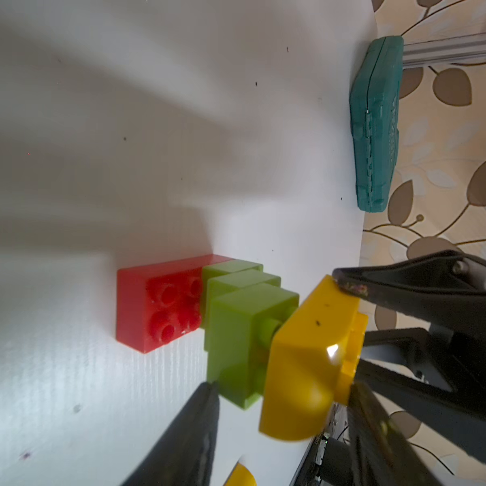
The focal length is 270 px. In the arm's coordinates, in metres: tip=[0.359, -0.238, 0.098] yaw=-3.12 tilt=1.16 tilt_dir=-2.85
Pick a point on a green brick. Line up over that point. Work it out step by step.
Green brick: at (237, 327)
Where the gripper would land: (158, 352)
Offset right in the image ≈ -0.005 m (as if seen from straight overhead; perspective puts the point's pixel right of the landing spot)
Offset up in the image ≈ 0.023 m
Image right, in the arm's axes = (cos(yaw), sin(yaw)) = (cos(-3.12), sin(-3.12)) = (-1.000, -0.022)
Image up, in the arm's axes = (-sin(yaw), cos(yaw)) = (0.022, -1.000)
Move = offset right * image right + offset up * image up = -0.005 * (-1.000, -0.022) + 0.023 * (0.022, -1.000) = (0.006, -0.023) m
New position = tip + move = (0.359, -0.238) + (0.006, -0.023) = (0.365, -0.261) m
Distance to move = sqrt(0.006^2 + (-0.023)^2) = 0.024 m
Lined up already (within 0.02 m)? 0.024 >= 0.02, so no
